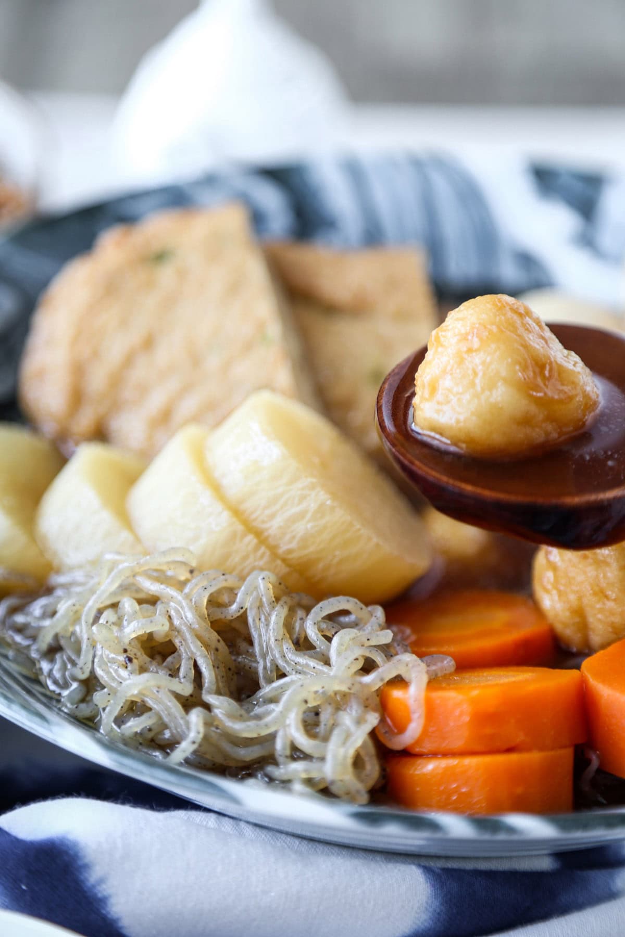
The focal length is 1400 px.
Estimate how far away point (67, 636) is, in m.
0.269
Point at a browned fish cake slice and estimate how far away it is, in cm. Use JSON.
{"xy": [160, 333], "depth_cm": 34.8}
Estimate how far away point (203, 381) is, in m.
0.340
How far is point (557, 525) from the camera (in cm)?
23.3
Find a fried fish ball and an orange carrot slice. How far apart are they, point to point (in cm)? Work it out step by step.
Fried fish ball: pixel (501, 381), depth ≈ 23.0 cm
Orange carrot slice: pixel (493, 710), depth ≈ 23.5 cm
Gap in the image plane ≈ 5.5 cm
Depth gap = 23.5 - 23.0 = 0.5 cm
Straight-line distance = √(gap in the image plane² + depth gap²) = √(5.5² + 0.5²) = 5.5 cm
